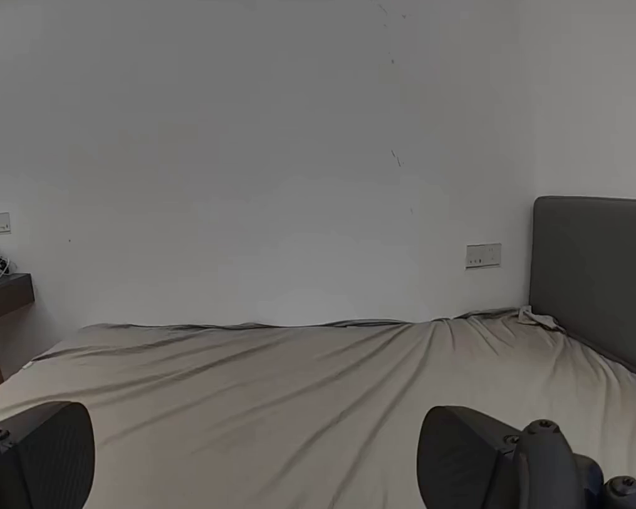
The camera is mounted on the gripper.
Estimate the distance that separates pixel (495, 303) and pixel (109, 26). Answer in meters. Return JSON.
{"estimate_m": 2.07}
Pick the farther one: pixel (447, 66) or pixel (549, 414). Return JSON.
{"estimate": "pixel (447, 66)"}
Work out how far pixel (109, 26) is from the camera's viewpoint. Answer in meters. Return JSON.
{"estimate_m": 1.13}
